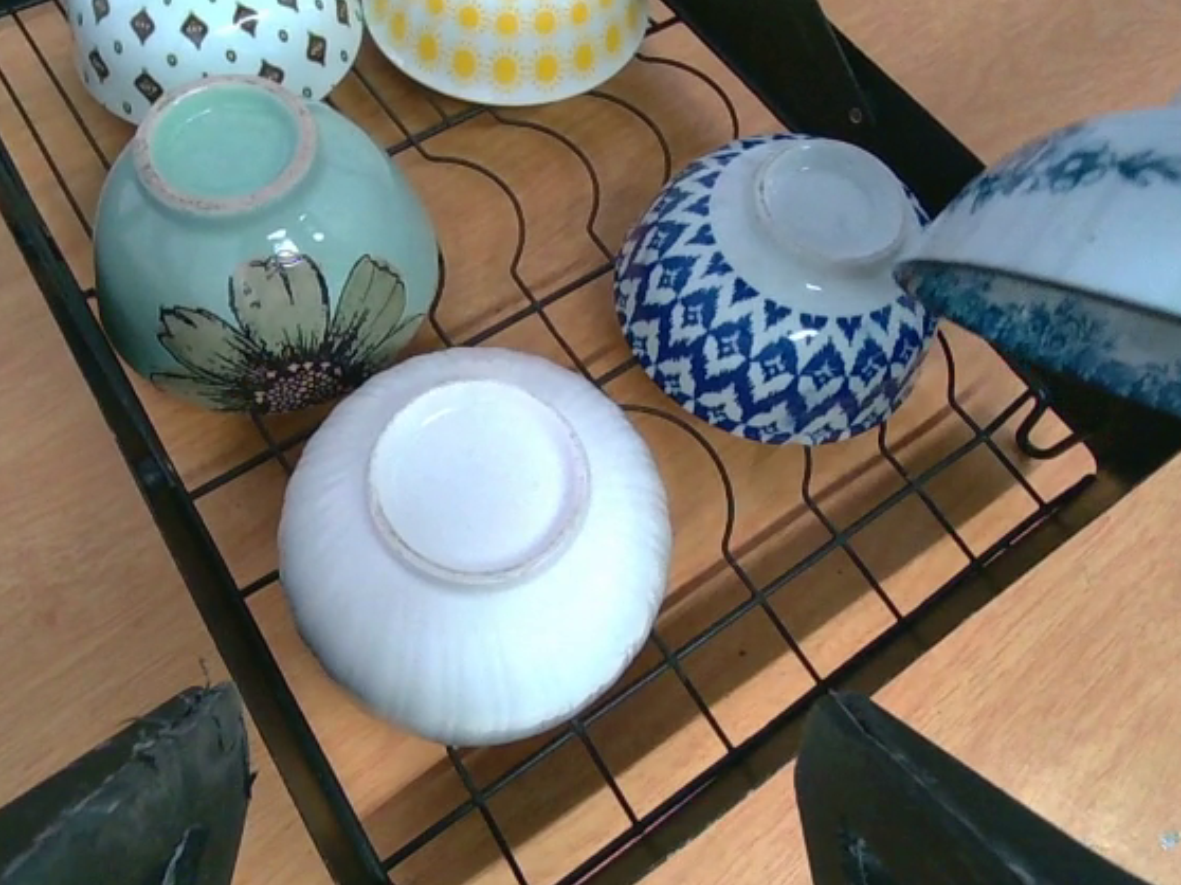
The breadth of the plain white bowl near <477, 538> is about 10.4 cm.
Out of the dish rack and the plain white bowl near <477, 538>, the one further from the camera is the dish rack.
Measured from the camera, the yellow bowl near <506, 24> is 31.3 cm away.
The 3D distance between the yellow bowl near <506, 24> and the dish rack near <741, 34> comes to 10.0 cm.
